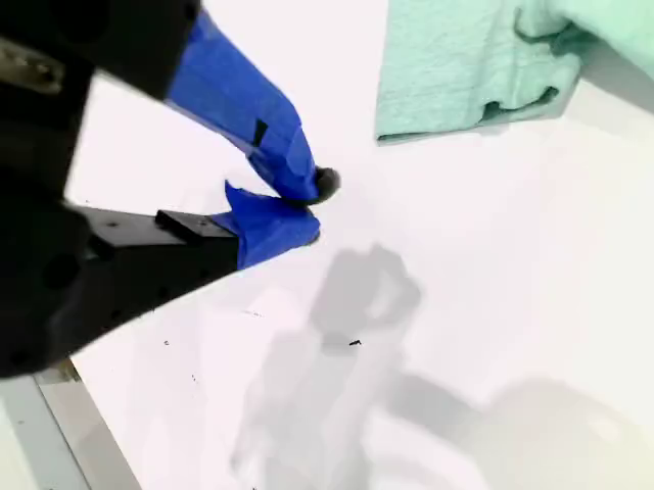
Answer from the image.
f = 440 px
The spot at pixel (455, 211) or the spot at pixel (494, 445): which one is farther away from the camera?
A) the spot at pixel (494, 445)
B) the spot at pixel (455, 211)

B

Which is at a greater distance from the camera, the spot at pixel (560, 384) or the spot at pixel (433, 212)?
A) the spot at pixel (560, 384)
B) the spot at pixel (433, 212)

B

I'm wondering how far the spot at pixel (560, 384) is from the spot at pixel (455, 211).
A) 1.2 inches
B) 2.7 inches

B

Estimate the true distance between the spot at pixel (494, 445) and the spot at pixel (266, 376).
A) 2.5 inches
B) 4.0 inches

B

How far does the camera sit from the spot at pixel (601, 204)?
A) 5.2 inches
B) 3.7 inches
C) 2.6 inches

A

